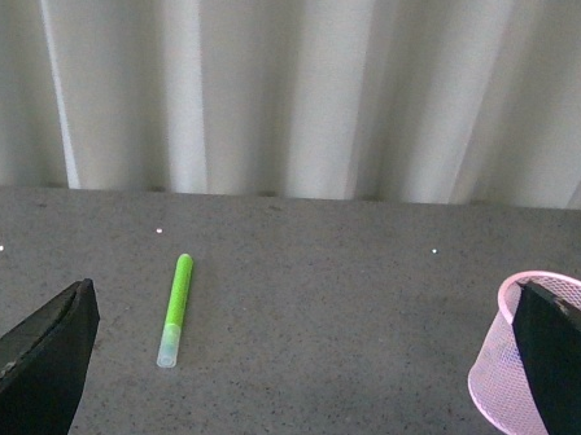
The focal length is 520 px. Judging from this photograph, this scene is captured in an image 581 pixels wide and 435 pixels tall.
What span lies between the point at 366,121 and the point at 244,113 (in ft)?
0.478

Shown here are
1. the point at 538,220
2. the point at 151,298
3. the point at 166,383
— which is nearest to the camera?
the point at 166,383

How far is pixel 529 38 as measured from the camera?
0.606m

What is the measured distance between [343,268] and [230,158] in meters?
0.198

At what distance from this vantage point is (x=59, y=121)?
0.605 m

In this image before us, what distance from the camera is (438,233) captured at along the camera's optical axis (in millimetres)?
634

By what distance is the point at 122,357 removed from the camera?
43.1cm

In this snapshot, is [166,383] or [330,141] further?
[330,141]

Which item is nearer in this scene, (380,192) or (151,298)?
(151,298)

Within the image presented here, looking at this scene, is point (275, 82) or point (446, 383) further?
point (275, 82)

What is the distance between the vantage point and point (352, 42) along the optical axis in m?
0.549

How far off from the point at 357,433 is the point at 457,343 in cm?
14.3

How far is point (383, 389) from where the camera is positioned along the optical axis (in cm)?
43.7

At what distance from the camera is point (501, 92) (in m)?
0.626

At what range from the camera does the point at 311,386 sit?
16.93 inches

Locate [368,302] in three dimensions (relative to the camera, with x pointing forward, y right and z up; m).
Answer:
(0.521, 0.076, -0.083)

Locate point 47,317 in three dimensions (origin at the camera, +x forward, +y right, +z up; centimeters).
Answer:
(8.3, -4.0, -1.7)

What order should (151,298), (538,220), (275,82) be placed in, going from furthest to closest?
(538,220)
(275,82)
(151,298)

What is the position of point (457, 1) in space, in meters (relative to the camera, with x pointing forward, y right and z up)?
(0.554, 0.178, 0.231)

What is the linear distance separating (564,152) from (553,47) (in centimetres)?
13.3

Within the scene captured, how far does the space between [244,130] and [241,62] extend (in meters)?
0.085

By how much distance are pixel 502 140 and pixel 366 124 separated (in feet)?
0.630

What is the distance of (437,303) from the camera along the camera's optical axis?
53.0cm
